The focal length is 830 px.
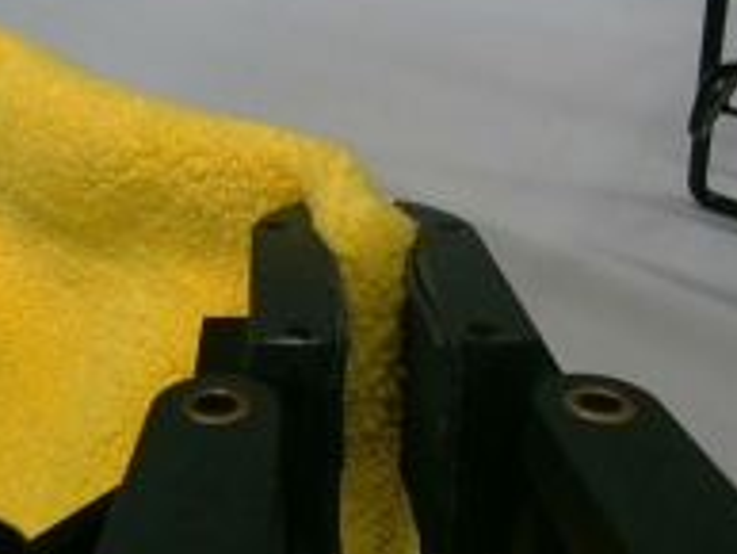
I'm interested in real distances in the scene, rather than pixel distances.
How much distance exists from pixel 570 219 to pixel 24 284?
0.140 metres

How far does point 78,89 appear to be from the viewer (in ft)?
0.496

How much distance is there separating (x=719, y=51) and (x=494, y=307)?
0.132m

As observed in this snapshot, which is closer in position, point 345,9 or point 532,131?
point 532,131

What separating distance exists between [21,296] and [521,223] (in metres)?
0.131

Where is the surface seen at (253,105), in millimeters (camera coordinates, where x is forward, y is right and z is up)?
(281, -40, 60)

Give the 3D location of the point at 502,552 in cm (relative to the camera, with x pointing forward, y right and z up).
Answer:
(8.3, 1.3, -2.6)

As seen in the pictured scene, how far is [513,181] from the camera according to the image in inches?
9.38

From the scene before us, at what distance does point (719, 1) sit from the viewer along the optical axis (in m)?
0.178

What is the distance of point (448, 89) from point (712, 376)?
122mm

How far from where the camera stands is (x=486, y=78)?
0.880ft

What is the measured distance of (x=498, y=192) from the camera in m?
0.237

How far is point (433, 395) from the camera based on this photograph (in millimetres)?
84

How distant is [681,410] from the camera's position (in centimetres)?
18.8

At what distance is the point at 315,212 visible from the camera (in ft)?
0.344

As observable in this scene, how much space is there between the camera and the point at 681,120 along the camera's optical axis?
24.2 centimetres

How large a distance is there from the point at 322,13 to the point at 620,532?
0.281 metres

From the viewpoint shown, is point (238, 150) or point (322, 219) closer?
point (322, 219)

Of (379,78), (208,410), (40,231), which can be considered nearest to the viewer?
(208,410)

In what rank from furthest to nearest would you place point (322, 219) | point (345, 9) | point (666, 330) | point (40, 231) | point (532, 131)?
point (345, 9) > point (532, 131) > point (666, 330) > point (40, 231) > point (322, 219)

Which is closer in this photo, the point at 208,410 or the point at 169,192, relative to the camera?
the point at 208,410

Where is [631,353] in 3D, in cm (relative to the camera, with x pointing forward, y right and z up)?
(19.8, 5.9, -1.7)

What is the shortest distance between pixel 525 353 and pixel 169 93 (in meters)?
0.244
